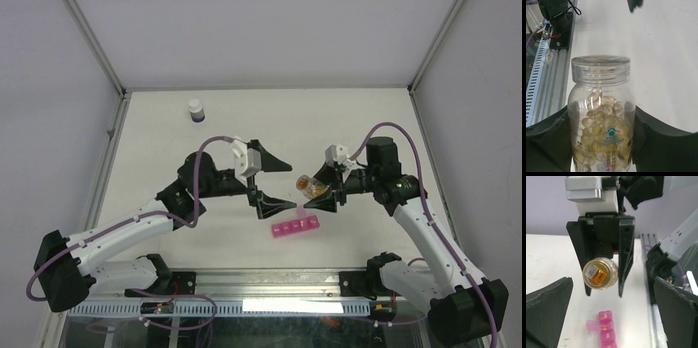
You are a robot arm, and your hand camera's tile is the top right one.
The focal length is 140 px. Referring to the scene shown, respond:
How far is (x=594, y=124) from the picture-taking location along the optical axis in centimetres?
8.6

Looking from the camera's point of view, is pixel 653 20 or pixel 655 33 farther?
pixel 653 20

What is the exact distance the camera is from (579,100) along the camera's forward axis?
90mm

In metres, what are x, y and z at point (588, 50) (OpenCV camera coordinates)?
(-0.081, -0.118, 0.468)

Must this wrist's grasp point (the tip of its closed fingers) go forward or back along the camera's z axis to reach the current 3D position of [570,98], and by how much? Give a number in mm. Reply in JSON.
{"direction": "back", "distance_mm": 51}

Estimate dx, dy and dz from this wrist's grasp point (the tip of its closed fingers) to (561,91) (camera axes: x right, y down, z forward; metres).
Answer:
(-0.138, -0.002, 0.252)

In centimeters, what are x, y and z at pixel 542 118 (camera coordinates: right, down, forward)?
(-18.7, 8.8, 36.3)

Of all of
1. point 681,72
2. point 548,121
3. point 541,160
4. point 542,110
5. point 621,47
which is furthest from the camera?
point 621,47

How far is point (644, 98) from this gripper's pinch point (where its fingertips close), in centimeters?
25.4

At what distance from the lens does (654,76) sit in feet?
1.359

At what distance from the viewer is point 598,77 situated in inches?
3.39

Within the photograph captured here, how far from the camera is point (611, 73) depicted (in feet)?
0.286

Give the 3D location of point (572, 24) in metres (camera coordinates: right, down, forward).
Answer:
(-0.156, -0.240, 0.538)

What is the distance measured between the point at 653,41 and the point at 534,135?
48.7 centimetres

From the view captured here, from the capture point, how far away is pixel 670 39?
48.2 cm

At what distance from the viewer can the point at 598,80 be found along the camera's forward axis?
0.086 metres

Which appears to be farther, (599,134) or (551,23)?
(551,23)

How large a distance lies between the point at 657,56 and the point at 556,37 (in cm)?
36.0

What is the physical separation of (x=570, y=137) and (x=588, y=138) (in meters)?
0.026

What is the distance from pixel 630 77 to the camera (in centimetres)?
41.4

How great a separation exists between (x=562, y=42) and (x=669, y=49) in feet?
1.199

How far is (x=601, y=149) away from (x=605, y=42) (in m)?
0.440

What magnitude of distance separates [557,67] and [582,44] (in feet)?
0.394

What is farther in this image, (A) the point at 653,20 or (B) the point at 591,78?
(A) the point at 653,20

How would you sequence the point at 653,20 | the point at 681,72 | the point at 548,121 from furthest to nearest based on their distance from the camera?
the point at 653,20, the point at 681,72, the point at 548,121

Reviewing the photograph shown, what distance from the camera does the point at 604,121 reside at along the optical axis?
86 mm

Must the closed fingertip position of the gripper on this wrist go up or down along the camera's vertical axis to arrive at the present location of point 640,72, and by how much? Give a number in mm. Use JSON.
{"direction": "up", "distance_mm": 58}
